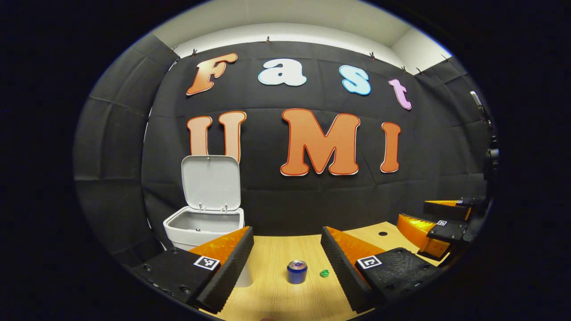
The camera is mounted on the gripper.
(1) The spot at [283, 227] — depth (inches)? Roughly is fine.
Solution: About 26 inches.
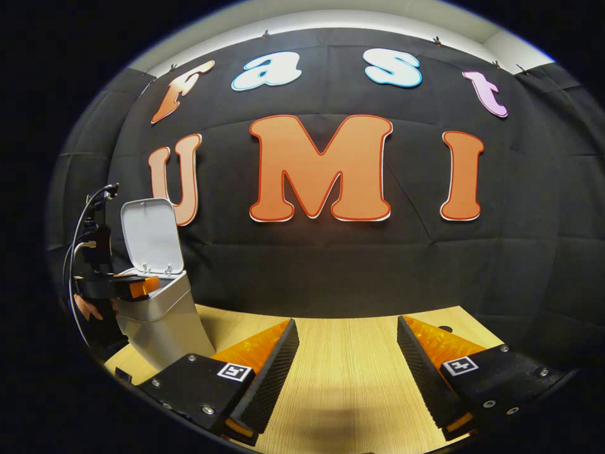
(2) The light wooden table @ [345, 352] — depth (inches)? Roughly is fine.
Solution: About 19 inches.
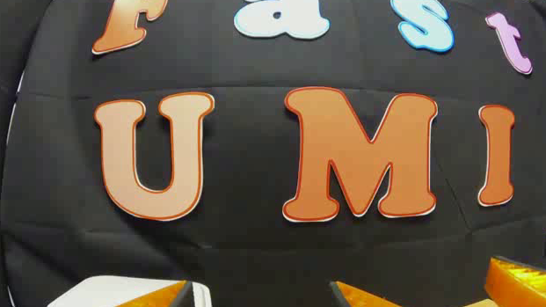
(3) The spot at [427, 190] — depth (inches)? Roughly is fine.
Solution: About 24 inches.
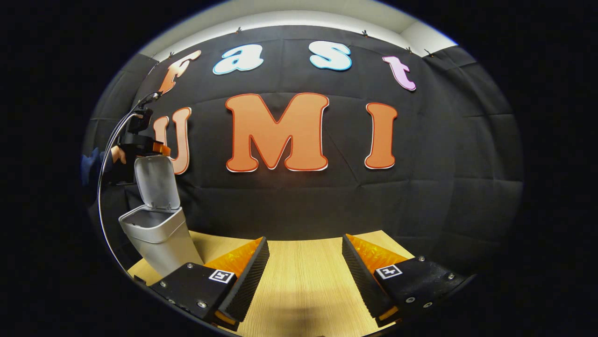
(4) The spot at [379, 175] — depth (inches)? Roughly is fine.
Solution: About 26 inches.
